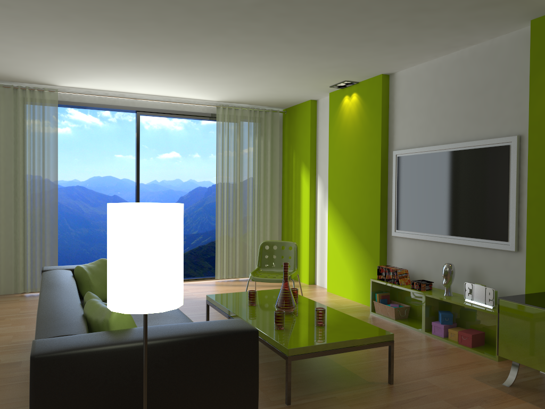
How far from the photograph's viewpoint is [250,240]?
718cm

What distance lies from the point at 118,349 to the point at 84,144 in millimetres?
11009

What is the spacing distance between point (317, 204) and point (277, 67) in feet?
7.56

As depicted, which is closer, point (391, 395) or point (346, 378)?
point (391, 395)

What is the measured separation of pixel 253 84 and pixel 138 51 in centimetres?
166

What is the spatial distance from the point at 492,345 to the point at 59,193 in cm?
1065

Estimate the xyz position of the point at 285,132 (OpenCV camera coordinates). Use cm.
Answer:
(20, -114, 743)

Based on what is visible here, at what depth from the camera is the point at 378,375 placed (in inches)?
133

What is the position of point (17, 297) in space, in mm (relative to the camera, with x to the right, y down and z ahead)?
(-3097, 1136, 5740)

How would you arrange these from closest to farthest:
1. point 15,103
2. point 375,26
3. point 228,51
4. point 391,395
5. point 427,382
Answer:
point 391,395, point 427,382, point 375,26, point 228,51, point 15,103

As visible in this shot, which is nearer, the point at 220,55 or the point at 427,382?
the point at 427,382

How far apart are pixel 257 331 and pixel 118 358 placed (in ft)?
2.15

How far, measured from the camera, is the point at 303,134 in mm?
6883

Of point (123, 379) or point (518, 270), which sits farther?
point (518, 270)

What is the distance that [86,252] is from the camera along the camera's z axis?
1209cm

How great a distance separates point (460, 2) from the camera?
3.30 m

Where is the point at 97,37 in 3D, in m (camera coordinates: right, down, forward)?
(-1.52, -1.45, 4.11)

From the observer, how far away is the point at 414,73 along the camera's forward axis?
4925 mm

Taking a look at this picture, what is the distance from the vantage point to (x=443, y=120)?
4.56 meters

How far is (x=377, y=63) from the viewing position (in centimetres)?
482

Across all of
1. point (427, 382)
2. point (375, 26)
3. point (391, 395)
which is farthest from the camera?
point (375, 26)

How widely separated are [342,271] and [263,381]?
2.91 m

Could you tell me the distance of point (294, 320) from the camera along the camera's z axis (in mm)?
3509
